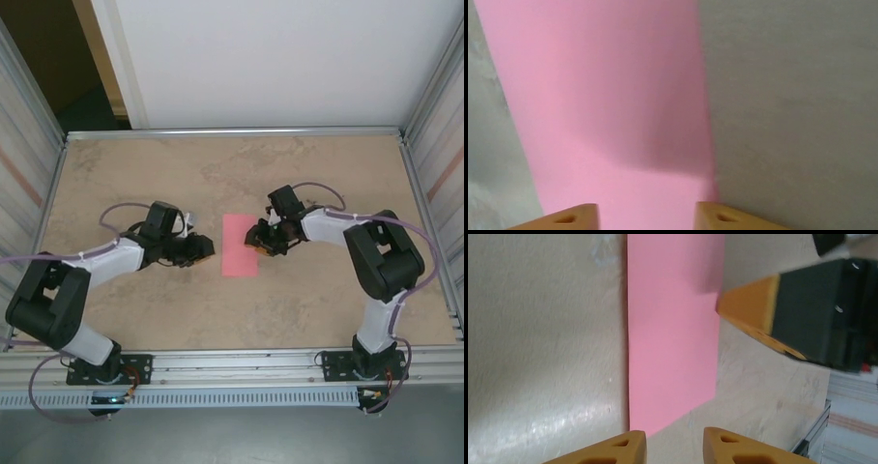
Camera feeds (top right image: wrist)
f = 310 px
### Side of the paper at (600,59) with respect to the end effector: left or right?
left

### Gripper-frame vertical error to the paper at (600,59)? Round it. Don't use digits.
four centimetres up

